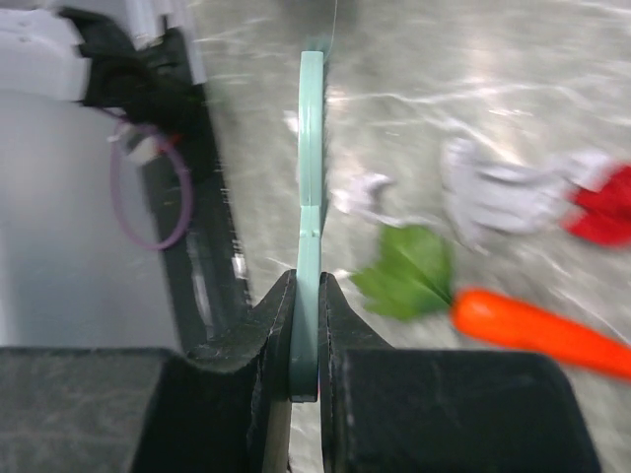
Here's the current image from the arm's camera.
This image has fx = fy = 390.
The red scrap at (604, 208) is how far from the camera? It's 30.2 centimeters away.
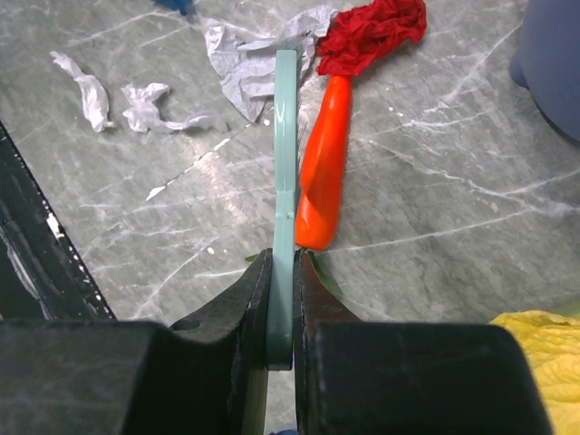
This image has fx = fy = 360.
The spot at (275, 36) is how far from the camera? It's 35.4 centimeters away.
